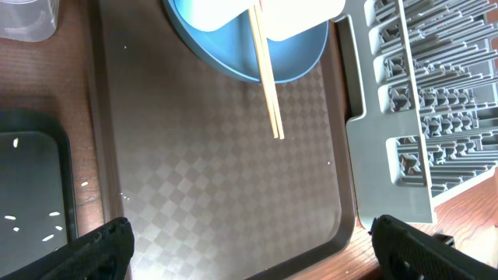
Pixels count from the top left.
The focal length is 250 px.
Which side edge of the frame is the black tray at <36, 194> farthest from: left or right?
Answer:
Right
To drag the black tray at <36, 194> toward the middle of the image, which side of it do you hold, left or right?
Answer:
Right
